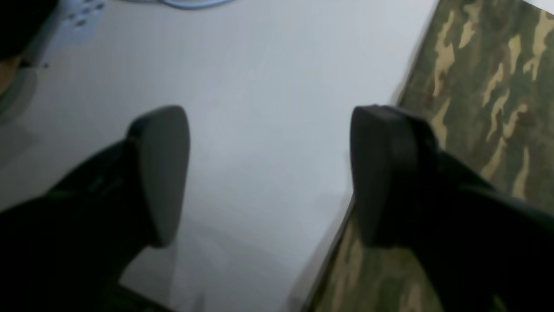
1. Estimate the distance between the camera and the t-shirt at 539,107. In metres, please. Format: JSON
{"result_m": 0.334}
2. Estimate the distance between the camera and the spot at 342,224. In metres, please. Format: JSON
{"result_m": 0.260}
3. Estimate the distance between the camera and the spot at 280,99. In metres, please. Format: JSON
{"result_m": 0.290}
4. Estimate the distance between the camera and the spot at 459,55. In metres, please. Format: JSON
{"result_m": 0.339}
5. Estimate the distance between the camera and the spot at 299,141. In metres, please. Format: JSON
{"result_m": 0.280}
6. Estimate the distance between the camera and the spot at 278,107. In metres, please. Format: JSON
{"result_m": 0.288}
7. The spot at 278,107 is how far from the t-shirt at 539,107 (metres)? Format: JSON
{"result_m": 0.270}
